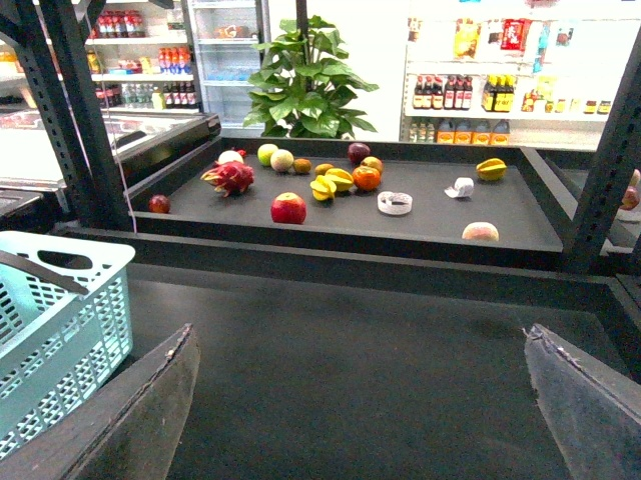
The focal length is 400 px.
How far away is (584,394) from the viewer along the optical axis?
0.262ft

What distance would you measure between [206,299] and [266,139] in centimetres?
98.0

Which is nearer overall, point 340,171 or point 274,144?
point 340,171

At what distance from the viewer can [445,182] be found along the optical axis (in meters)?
1.347

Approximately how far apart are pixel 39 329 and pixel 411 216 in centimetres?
91.2

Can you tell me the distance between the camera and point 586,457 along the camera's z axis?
8.1cm

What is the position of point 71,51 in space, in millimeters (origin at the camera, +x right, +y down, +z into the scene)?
(-494, -383, 781)

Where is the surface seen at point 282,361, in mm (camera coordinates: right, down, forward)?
(-64, 195, 666)

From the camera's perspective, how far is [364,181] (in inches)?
49.92

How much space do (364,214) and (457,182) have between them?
32.1cm

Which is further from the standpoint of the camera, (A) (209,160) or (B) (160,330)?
(A) (209,160)

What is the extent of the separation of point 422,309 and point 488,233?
307mm

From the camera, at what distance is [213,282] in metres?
0.859

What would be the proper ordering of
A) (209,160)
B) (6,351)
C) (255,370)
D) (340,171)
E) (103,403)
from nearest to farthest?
(103,403)
(6,351)
(255,370)
(340,171)
(209,160)

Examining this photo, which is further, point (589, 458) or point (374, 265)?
point (374, 265)

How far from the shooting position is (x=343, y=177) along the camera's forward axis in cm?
127.9

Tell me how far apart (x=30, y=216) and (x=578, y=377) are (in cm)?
108.6

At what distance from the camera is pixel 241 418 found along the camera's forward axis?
578mm

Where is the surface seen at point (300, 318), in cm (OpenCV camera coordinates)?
(-3.9, 14.0, 75.6)

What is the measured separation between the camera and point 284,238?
949mm

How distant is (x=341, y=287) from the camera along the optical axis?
83.4 cm

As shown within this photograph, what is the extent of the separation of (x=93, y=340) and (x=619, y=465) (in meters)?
0.627

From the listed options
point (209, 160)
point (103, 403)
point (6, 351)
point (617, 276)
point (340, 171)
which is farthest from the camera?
point (209, 160)
